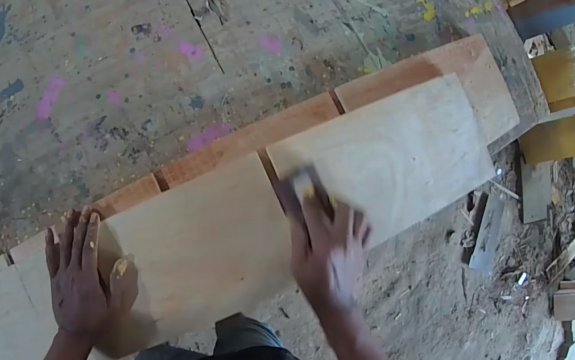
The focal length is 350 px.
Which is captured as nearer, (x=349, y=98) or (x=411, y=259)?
(x=349, y=98)

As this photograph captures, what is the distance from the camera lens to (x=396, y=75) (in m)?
0.561

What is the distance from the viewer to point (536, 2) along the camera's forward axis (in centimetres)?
107.1

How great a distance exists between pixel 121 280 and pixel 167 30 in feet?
1.289

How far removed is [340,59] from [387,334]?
131.4cm

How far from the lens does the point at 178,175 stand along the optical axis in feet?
1.573

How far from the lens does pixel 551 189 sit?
1.630 metres

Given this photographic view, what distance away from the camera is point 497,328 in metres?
1.583

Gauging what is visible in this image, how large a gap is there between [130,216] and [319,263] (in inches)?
10.43

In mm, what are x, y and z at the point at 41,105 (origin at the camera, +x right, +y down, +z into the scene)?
(-396, -127, 458)

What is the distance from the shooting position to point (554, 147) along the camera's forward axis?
157.4cm

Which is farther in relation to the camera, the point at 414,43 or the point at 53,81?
the point at 414,43

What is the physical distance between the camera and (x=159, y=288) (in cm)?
45.0

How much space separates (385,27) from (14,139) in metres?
0.684

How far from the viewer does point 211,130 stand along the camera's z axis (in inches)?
20.50

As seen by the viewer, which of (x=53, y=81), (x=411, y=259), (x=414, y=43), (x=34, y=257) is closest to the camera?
(x=34, y=257)

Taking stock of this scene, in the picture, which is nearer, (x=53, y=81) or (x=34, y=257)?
(x=34, y=257)

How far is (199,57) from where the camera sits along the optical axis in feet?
1.701

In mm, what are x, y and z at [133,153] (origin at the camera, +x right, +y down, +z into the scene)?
(-231, -42, 493)

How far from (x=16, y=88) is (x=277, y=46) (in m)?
0.456

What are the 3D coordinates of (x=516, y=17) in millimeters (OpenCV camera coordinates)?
(956, -668, 1099)

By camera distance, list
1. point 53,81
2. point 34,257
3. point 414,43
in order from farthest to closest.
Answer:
point 414,43 > point 53,81 > point 34,257

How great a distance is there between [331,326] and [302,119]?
0.966ft
